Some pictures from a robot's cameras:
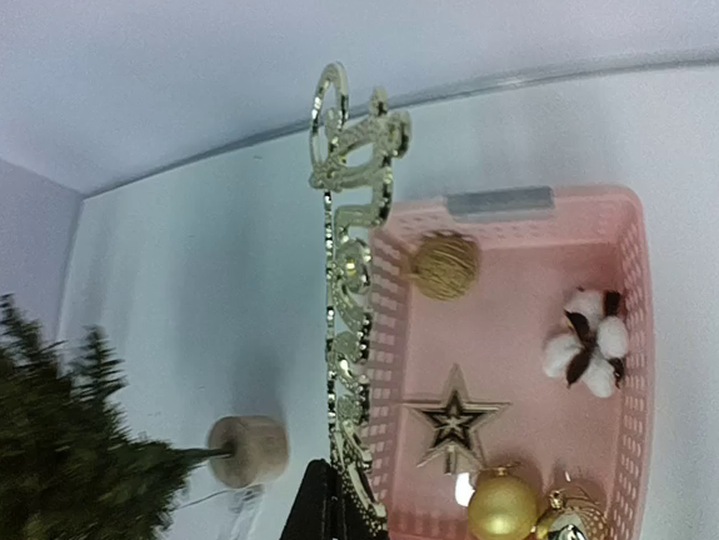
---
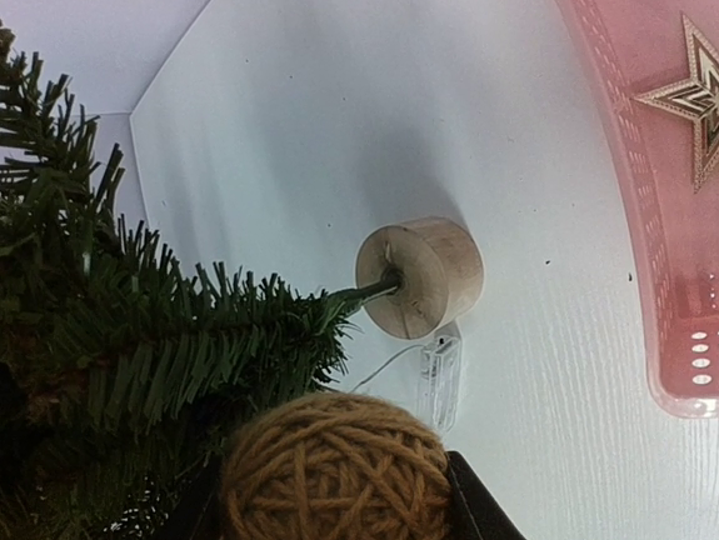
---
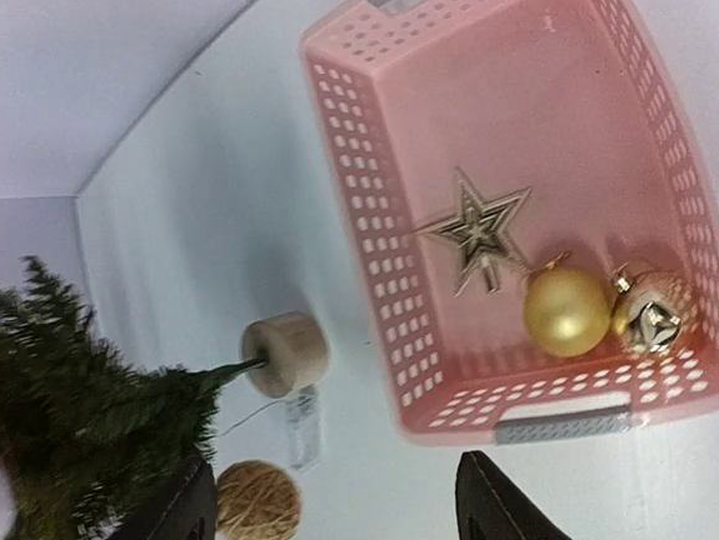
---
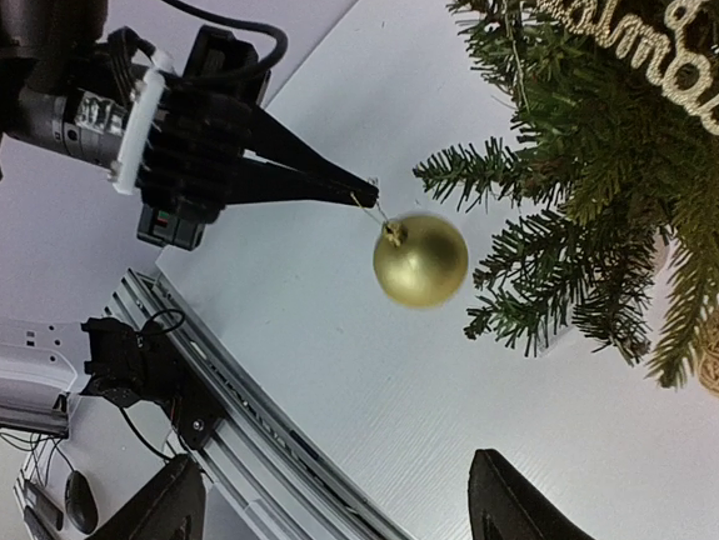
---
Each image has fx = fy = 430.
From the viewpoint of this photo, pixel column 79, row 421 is 0.579 metres away.
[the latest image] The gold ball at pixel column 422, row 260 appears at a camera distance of 0.233 metres.
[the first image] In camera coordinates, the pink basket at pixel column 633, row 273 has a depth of 0.264 metres.
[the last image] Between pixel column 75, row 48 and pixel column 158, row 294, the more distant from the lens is pixel column 158, row 294.
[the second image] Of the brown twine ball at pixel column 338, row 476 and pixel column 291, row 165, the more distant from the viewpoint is pixel column 291, row 165.
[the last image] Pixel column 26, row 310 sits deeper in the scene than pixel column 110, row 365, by 0.111 metres.
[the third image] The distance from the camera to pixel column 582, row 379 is 0.246 metres.
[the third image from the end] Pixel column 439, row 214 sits 0.294 metres from the camera.
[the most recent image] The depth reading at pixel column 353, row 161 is 0.519 metres.
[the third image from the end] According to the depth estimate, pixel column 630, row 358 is 0.220 metres from the camera.
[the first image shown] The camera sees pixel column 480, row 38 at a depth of 0.373 metres.
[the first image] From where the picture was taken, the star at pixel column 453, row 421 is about 0.345 metres away.
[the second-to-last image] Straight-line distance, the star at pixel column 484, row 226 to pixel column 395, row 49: 0.155 metres.
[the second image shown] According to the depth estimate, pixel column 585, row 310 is 0.236 metres from the camera.
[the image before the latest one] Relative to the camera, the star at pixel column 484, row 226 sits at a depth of 0.302 metres.
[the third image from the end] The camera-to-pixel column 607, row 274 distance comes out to 0.224 metres.
